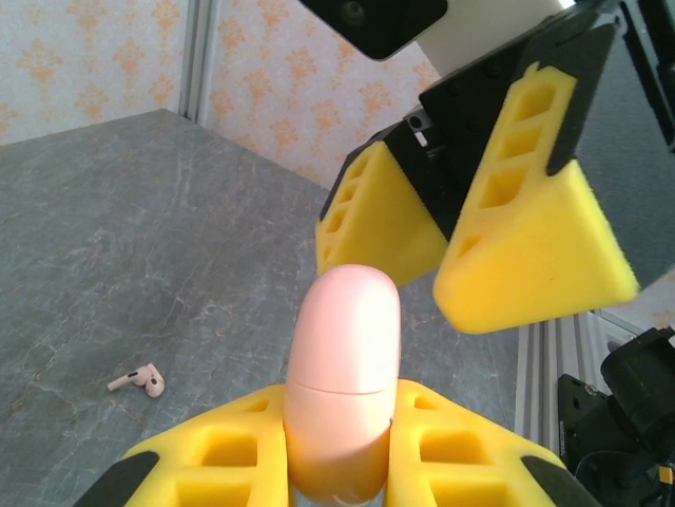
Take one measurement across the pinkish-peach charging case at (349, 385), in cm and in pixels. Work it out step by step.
Actual size: about 1.9 cm
Edge pixels: (287, 379), (394, 390)
Size in the image = sqrt((394 - 287)^2 + (390 - 379)^2) = 108 px
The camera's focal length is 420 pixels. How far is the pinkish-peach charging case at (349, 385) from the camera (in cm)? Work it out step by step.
Distance from the camera = focal length * actual size / size in the image = 420 * 1.9 / 108 = 7.4 cm
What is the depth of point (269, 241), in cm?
54.6
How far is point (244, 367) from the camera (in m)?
0.38
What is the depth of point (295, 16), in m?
0.67
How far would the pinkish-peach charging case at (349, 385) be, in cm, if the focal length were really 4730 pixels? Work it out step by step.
Distance from the camera = focal length * actual size / size in the image = 4730 * 1.9 / 108 = 83.2 cm
